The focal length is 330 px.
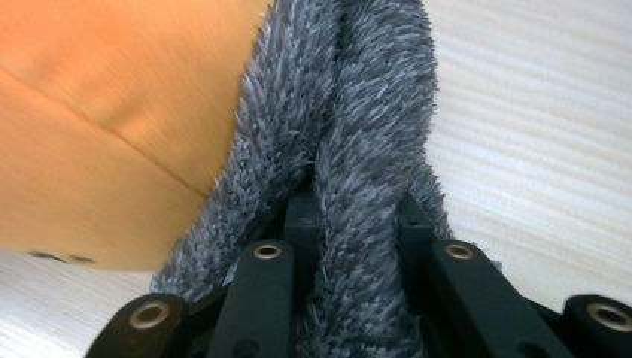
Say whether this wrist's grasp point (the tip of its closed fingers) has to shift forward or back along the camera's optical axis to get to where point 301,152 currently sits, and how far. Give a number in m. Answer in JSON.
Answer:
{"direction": "back", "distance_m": 0.027}

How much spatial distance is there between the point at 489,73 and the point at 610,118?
2.68 inches

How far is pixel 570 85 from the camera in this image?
0.607ft

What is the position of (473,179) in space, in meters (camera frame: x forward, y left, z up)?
(0.159, -0.077, 0.000)

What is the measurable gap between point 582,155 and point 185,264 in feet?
0.636

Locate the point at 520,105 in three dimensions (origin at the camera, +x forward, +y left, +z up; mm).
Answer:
(178, -113, 41)

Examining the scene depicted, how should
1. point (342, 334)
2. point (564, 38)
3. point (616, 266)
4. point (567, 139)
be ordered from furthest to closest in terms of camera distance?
point (564, 38), point (567, 139), point (616, 266), point (342, 334)

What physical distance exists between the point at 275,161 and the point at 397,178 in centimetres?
3.1

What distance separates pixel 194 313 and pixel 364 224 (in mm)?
40

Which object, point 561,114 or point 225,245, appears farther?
point 561,114

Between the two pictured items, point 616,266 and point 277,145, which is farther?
point 616,266

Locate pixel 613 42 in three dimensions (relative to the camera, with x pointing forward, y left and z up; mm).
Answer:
(201, -185, 85)

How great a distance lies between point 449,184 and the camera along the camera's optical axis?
0.157 metres

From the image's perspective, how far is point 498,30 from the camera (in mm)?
200

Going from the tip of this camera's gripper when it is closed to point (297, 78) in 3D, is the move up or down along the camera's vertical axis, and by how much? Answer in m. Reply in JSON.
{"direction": "up", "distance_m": 0.032}

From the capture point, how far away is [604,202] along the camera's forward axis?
0.515ft

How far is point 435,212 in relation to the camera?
0.101 m

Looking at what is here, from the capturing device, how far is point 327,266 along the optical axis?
0.249 ft

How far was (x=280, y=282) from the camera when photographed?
2.41 inches

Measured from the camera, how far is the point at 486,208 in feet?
0.502

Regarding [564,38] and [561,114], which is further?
[564,38]

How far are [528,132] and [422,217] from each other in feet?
0.430

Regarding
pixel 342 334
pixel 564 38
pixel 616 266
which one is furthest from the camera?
pixel 564 38

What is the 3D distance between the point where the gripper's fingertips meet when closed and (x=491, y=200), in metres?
0.086

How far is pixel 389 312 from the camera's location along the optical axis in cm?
7.1

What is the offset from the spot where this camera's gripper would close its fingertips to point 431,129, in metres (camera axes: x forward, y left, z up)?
(0.056, -0.052, 0.032)
